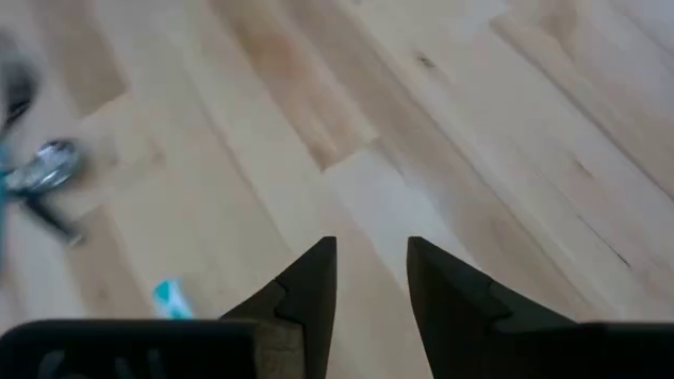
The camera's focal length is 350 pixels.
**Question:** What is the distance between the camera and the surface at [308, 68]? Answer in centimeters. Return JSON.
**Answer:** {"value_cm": 24.9}

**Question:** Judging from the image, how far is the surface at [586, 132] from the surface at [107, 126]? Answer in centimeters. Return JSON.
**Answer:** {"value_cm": 33.0}

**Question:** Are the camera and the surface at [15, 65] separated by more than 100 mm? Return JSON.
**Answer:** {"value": true}

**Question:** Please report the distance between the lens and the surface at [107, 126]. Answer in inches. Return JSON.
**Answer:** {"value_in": 10.3}

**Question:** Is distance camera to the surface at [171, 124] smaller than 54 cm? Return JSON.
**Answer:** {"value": true}

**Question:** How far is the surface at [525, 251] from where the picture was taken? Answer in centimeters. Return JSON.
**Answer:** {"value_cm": 19.2}

